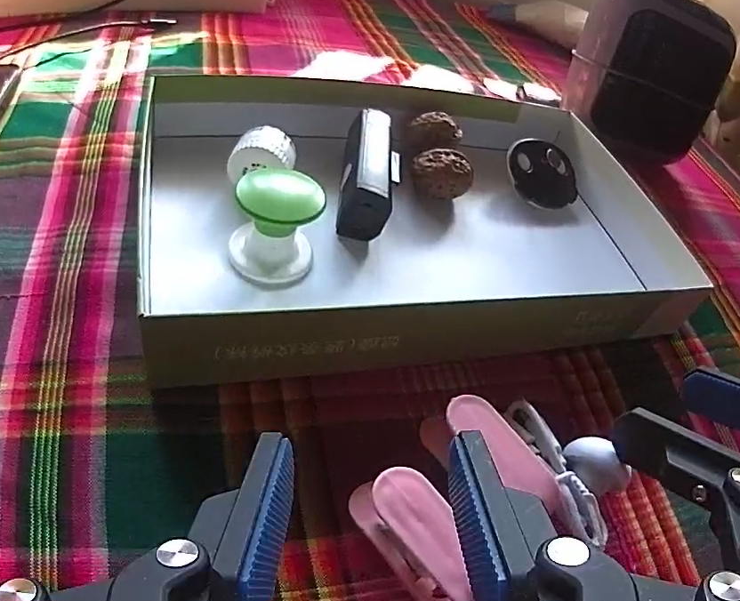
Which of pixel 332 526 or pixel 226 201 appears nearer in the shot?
pixel 332 526

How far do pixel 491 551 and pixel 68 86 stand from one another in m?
0.318

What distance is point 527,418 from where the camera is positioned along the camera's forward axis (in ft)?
0.568

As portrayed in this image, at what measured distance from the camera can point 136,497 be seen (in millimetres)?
140

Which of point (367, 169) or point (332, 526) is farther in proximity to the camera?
point (367, 169)

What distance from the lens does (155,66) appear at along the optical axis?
298 mm

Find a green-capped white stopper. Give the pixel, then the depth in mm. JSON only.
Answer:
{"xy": [276, 224], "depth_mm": 184}

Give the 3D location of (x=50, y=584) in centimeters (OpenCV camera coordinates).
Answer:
(-8.7, 7.7, 11.6)

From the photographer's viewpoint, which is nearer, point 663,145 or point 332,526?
point 332,526

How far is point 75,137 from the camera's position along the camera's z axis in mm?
237

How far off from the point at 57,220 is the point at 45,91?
12.0 centimetres

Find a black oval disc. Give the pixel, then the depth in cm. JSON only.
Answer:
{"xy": [542, 173], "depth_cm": 28.0}

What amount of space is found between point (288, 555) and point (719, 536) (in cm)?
11.8

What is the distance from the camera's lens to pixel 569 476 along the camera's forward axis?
6.25 inches

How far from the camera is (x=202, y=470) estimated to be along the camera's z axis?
0.151 metres

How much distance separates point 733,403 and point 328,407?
14.9 cm

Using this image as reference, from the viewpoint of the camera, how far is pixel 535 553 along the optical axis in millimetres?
78

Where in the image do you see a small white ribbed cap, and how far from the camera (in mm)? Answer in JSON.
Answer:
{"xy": [260, 150], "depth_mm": 215}

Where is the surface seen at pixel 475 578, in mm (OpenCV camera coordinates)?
(18, 48, 85)

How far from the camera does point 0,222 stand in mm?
192
